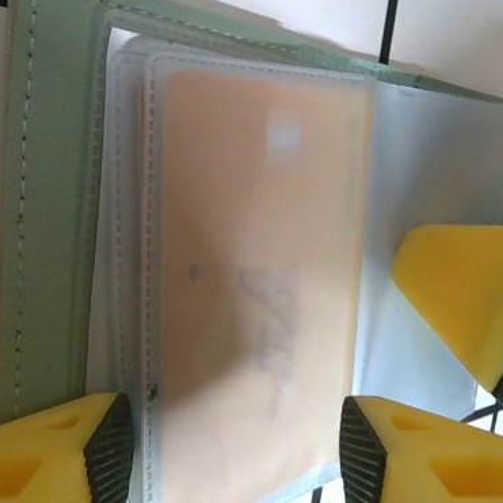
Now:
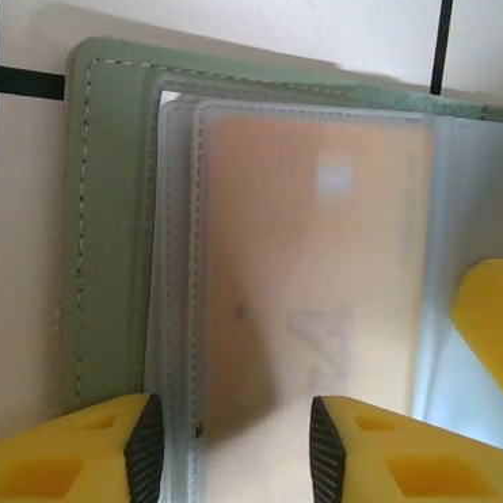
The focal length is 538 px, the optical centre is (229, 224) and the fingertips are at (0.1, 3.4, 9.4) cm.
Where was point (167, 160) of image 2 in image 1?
[116, 114]
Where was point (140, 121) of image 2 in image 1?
[88, 59]
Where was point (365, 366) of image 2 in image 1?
[311, 323]
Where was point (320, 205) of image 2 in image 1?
[269, 163]
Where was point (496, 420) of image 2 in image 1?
[424, 364]
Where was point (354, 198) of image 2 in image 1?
[301, 158]
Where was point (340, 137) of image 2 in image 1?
[288, 96]
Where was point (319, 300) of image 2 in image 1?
[268, 258]
